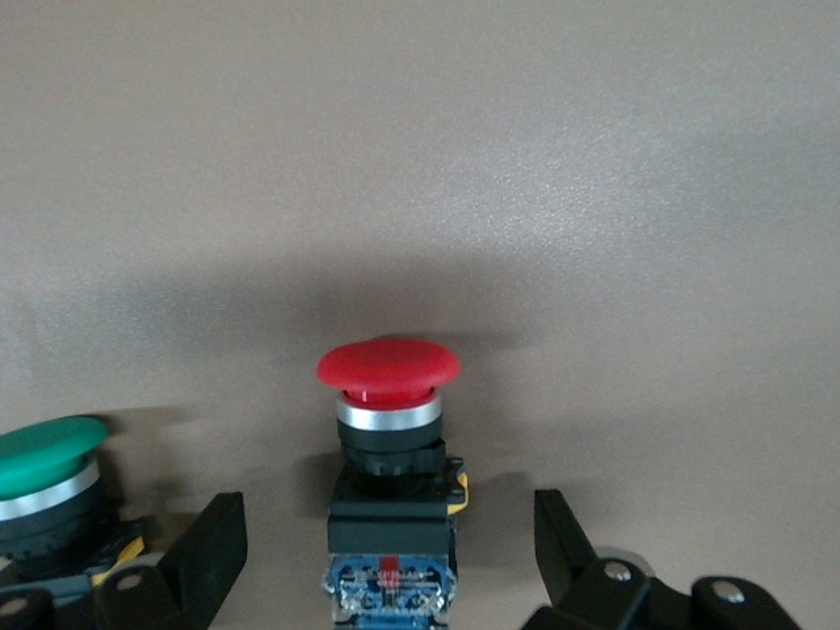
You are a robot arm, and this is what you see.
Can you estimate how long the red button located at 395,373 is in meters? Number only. 0.040
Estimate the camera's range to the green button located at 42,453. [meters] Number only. 0.148
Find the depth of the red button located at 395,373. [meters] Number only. 0.139
